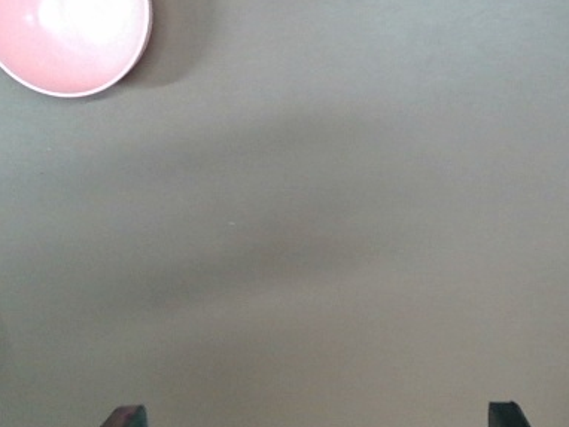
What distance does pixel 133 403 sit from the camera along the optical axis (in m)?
0.599

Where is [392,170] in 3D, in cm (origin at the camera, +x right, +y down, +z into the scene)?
(9.6, -3.8, 50.2)

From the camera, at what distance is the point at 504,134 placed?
0.480 m

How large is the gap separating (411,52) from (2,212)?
0.398 m

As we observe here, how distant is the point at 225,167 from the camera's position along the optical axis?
1.717 ft

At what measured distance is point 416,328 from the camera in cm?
53.7

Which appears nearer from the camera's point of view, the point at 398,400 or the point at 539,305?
the point at 539,305

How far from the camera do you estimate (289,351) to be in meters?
0.560

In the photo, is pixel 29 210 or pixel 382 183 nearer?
pixel 382 183

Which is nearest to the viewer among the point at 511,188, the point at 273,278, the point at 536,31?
the point at 536,31

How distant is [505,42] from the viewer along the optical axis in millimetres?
461

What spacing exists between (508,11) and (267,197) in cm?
26.1

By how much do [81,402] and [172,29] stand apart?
37.6cm

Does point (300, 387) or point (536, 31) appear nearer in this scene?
point (536, 31)

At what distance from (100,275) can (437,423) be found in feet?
1.165

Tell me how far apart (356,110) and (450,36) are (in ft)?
0.330

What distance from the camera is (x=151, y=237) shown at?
0.550 meters

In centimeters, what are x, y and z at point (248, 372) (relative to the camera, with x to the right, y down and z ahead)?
(-3.4, 15.5, 57.2)

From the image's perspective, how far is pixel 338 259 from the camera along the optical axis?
0.530 m

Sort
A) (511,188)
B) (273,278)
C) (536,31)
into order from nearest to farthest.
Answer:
(536,31) → (511,188) → (273,278)

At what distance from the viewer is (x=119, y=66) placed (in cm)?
49.1

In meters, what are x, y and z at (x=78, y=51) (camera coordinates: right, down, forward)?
(-0.171, -0.136, 0.504)

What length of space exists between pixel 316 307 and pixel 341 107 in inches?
7.37
